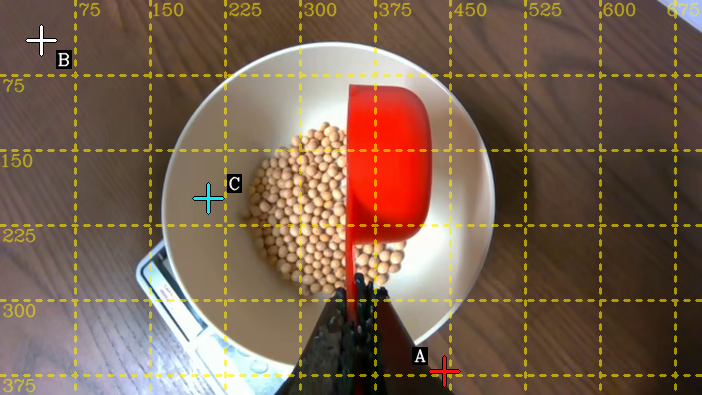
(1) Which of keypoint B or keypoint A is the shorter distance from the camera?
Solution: keypoint A
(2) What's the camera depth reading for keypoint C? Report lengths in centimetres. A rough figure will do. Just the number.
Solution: 21
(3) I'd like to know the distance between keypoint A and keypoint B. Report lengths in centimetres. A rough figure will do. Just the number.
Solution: 45
